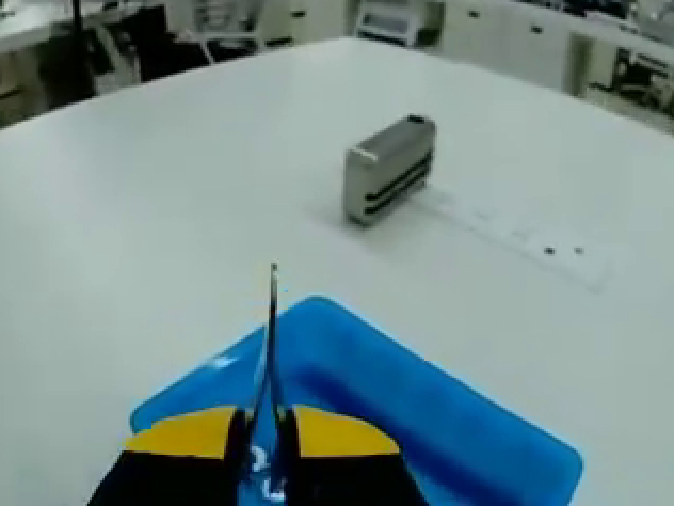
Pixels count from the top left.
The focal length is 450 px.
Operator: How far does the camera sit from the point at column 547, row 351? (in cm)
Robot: The camera is 28.6cm from the point at column 547, row 351.
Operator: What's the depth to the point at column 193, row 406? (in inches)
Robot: 7.7in or so.
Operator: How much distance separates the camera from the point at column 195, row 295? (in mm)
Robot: Around 306mm.
